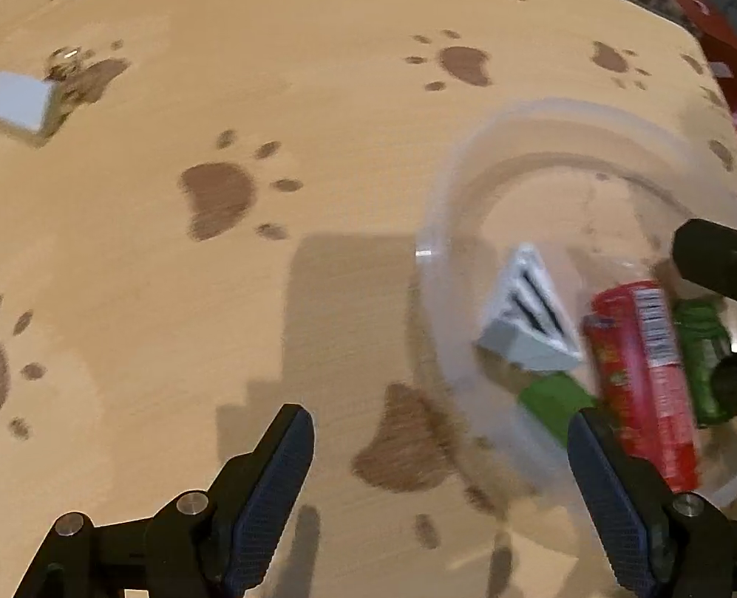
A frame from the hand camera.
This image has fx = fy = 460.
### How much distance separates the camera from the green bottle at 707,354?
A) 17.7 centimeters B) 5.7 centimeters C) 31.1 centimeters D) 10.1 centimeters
A

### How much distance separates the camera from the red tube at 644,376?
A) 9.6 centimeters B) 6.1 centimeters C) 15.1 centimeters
C

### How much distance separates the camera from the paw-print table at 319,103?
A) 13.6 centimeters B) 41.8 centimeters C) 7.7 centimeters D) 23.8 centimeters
D

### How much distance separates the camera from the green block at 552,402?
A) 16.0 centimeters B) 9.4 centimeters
A

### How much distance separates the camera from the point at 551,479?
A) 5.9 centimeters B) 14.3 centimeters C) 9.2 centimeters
B

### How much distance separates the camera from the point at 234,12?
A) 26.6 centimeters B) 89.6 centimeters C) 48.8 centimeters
A

